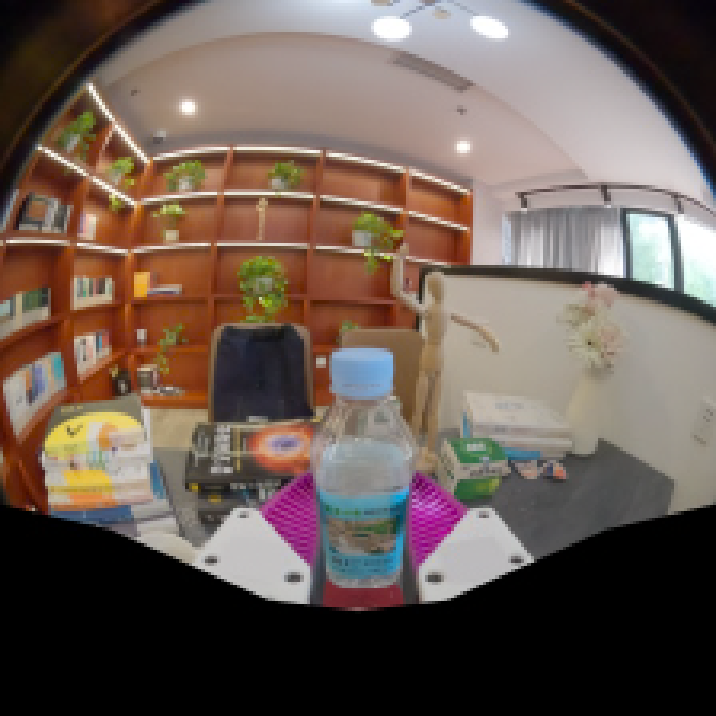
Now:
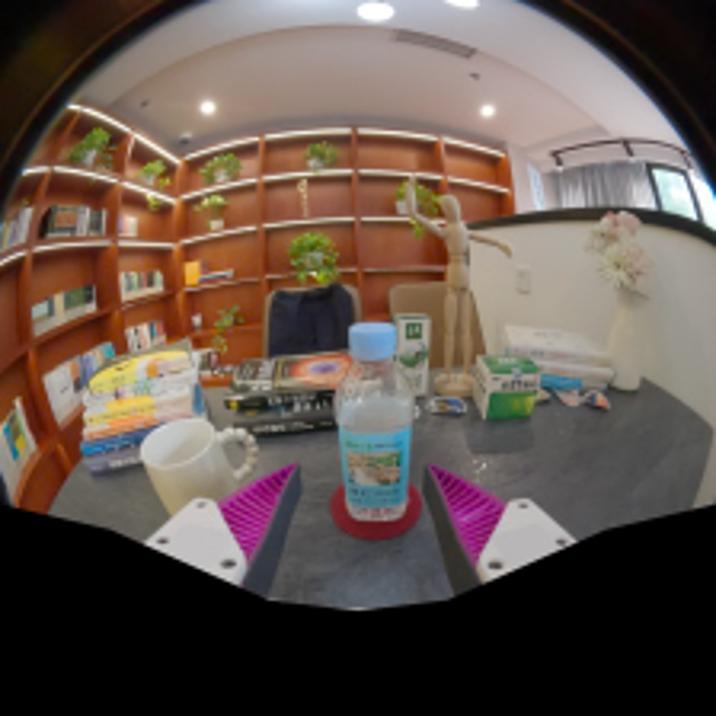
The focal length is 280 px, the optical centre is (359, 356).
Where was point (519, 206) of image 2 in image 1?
[476, 245]
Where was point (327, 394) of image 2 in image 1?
[293, 480]
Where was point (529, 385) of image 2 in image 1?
[496, 471]
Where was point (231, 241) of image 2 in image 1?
[184, 255]
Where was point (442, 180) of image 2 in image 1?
[403, 214]
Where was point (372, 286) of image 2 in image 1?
[318, 316]
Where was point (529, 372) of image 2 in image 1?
[496, 459]
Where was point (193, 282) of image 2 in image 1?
[141, 294]
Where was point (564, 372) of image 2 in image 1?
[524, 445]
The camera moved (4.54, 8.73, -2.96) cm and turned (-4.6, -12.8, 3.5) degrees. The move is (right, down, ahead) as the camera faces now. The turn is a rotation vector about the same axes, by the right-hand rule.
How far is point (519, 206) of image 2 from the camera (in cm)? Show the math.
Match in image 1: (476, 245)
Lens distortion: too large to triangulate
Depth by eye ≈ 213.2 cm
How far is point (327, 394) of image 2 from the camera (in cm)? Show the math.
Match in image 1: (293, 480)
Lens distortion: too large to triangulate
Depth by eye ≈ 39.5 cm
